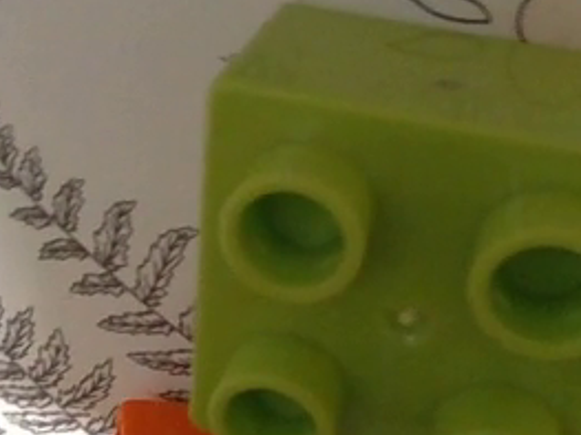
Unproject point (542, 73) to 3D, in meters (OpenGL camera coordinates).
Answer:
(0.019, 0.011, -0.064)

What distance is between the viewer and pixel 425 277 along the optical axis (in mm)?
62

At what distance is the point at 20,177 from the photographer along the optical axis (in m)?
0.088

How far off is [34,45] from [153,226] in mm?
21

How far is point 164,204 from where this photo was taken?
85 millimetres

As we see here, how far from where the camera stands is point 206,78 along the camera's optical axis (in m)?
0.077

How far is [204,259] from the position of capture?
0.066 metres

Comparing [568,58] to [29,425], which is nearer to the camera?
[568,58]

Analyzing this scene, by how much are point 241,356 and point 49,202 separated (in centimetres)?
3.3

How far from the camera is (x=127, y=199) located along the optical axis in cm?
8.6

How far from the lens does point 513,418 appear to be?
62 millimetres

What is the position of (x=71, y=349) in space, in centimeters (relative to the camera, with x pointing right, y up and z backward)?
(-2.5, -1.5, -9.8)

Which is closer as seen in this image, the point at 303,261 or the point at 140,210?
the point at 303,261

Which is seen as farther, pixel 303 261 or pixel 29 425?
pixel 29 425

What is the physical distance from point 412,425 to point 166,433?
0.121 ft

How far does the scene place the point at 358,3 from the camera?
2.78 inches

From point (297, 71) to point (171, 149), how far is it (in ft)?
0.080

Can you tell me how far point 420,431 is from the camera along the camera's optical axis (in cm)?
6.8

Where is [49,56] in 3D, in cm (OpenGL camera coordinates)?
(-2.3, 1.5, -8.0)
